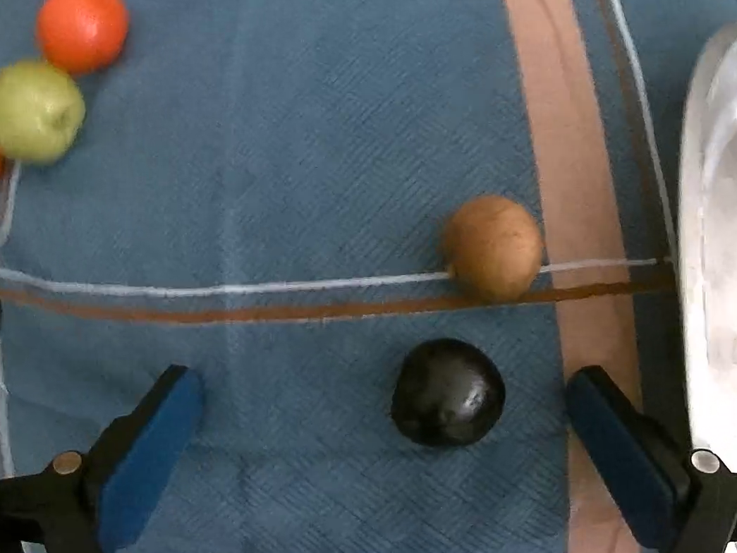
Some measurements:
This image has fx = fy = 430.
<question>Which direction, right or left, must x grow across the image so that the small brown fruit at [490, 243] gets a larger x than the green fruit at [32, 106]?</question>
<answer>right</answer>
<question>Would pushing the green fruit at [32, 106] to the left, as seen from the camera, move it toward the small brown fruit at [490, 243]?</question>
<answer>no</answer>
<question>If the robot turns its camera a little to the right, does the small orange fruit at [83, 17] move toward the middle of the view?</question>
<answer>no</answer>
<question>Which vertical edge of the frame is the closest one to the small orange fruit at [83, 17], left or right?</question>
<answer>left</answer>
